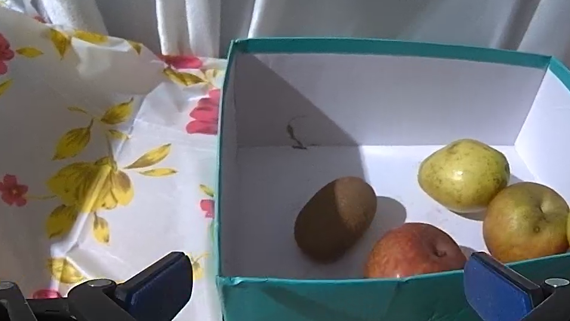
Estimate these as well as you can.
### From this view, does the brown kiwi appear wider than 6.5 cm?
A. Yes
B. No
B

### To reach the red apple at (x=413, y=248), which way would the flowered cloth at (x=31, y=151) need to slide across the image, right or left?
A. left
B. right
B

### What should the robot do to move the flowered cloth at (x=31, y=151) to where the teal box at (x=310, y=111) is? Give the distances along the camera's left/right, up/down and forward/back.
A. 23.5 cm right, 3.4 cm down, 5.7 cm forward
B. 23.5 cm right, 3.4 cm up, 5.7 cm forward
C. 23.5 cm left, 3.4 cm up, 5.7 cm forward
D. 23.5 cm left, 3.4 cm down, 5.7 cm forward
B

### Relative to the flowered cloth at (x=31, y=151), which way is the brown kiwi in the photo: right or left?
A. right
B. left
A

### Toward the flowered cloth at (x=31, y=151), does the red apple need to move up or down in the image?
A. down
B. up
B

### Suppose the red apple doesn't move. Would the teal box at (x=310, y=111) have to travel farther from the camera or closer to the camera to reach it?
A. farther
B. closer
B

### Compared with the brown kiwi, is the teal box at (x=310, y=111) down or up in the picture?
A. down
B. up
B

